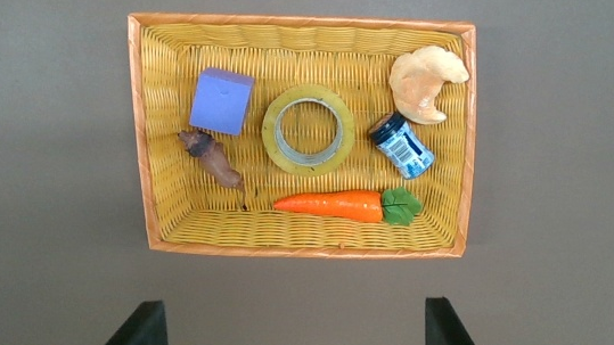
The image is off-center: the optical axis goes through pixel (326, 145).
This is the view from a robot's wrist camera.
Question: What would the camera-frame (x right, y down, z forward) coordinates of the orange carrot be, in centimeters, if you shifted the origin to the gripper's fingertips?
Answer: [4.5, 1.8, 40.6]

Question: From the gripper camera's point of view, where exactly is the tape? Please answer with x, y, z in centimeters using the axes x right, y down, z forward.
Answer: [-3.6, 2.2, 54.0]

